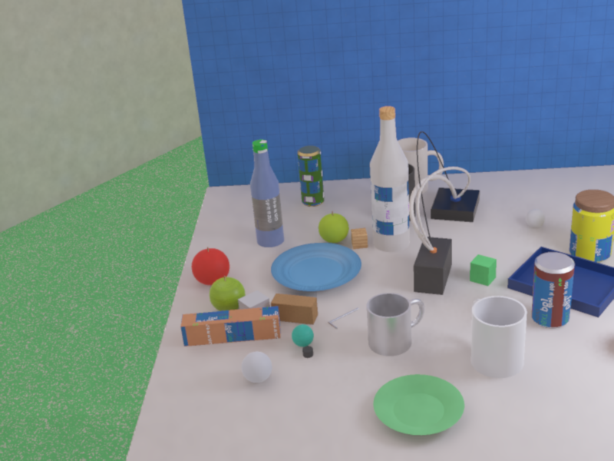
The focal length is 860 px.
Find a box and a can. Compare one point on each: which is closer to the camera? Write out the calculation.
Box: at (230, 326), depth ~ 153.6 cm
Can: at (311, 176), depth ~ 194.4 cm
Compare the depths: 153.6 < 194.4
Answer: box
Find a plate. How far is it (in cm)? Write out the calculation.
Pixel: (315, 266)
Edges: (271, 266), (361, 266)
Size in pixels = 361 - 271 = 90 px
True size ~ 18.2 cm
Distance from the camera = focal length * true size / size in pixels = 860 * 18.2 / 90 = 173.9 cm
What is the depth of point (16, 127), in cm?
359.8
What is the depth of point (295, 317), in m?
1.585
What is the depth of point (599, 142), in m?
2.110
